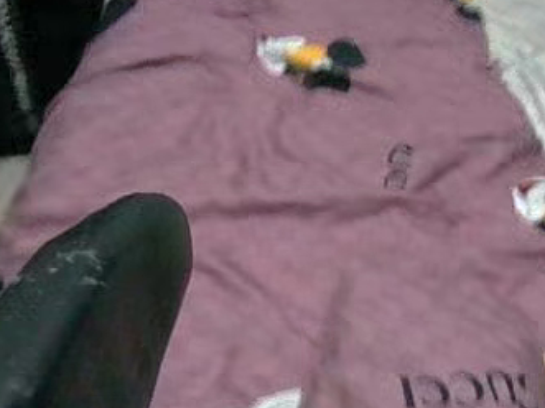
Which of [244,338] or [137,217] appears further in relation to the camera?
[244,338]

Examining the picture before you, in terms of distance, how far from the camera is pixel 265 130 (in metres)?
0.614

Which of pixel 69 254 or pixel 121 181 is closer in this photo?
pixel 69 254

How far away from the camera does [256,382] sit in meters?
0.407

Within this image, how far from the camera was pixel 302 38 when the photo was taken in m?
0.740

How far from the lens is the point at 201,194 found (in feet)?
1.787

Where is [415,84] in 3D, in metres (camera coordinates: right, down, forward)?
(0.150, -0.125, 0.687)

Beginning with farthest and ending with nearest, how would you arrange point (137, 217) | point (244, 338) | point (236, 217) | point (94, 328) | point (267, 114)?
1. point (267, 114)
2. point (236, 217)
3. point (244, 338)
4. point (137, 217)
5. point (94, 328)

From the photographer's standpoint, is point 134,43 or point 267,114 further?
point 134,43

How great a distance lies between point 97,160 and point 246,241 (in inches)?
6.40

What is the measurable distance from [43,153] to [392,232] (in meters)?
0.319

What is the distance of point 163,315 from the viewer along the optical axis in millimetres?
98

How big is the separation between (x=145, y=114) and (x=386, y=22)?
0.319m

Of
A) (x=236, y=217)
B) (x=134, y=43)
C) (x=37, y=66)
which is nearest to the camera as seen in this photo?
(x=236, y=217)

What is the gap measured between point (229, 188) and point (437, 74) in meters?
0.289

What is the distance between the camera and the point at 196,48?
70.9 cm

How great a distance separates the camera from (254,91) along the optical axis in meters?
0.663

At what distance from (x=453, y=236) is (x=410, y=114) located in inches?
6.67

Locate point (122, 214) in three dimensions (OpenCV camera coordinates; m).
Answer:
(-0.020, 0.001, 0.091)

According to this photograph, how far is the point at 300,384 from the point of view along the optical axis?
15.80 inches

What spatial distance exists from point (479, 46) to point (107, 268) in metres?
0.767

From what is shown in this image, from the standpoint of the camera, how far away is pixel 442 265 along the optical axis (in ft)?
1.636

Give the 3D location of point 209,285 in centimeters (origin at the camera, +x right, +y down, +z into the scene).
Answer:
(-4.2, 5.7, 47.2)
